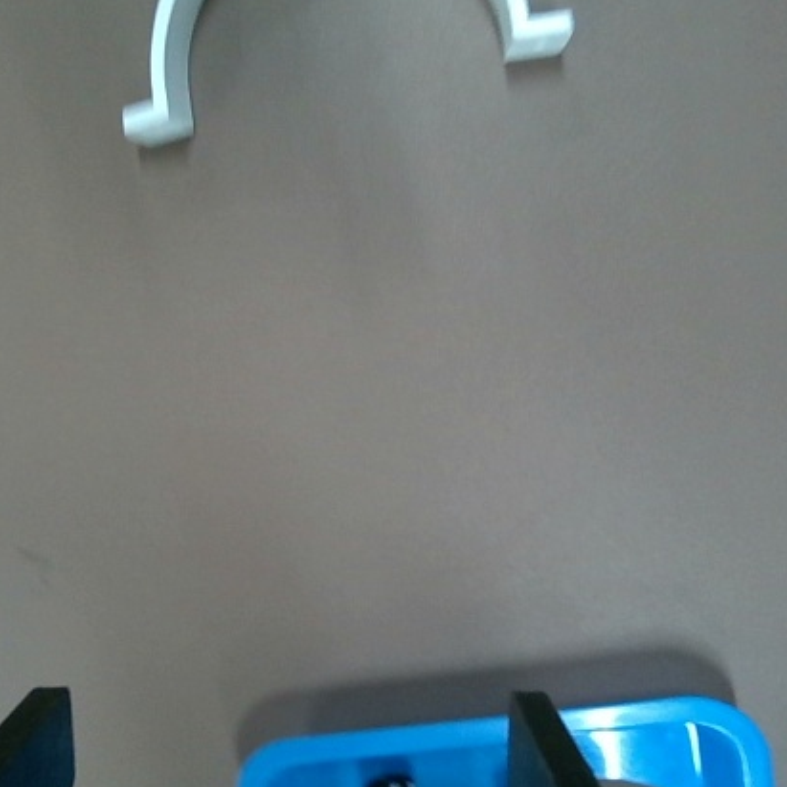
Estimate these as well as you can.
Would the gripper have to move left or right to meet the bracket located at (179, 62)?
Left.
Teleop check: in the wrist view, should I jog up or down to line up with the bracket located at (179, 62), and how far?
A correction of 23 centimeters up.
How far must I push the gripper forward so the fingertips line up with the bracket located at (179, 62)?
Estimated 20 centimeters.
